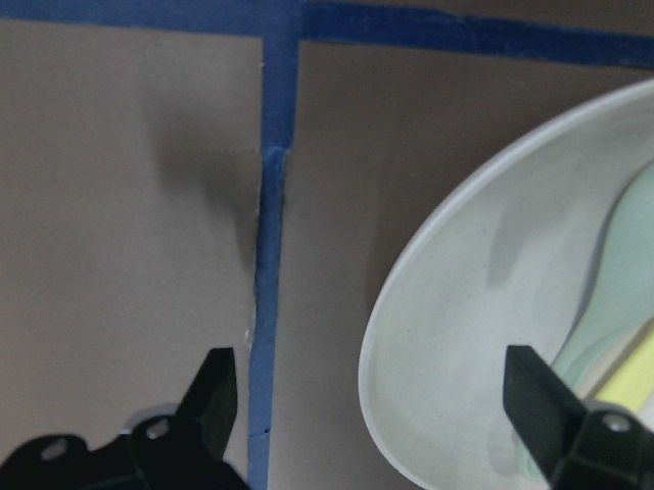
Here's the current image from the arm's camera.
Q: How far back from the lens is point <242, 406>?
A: 20.6 cm
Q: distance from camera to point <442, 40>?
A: 13.6 cm
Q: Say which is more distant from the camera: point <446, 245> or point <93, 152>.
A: Point <446, 245>
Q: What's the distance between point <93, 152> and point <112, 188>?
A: 1.2 cm
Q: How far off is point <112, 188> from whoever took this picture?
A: 14.9 cm
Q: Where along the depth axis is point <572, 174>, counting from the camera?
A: 16.3 cm
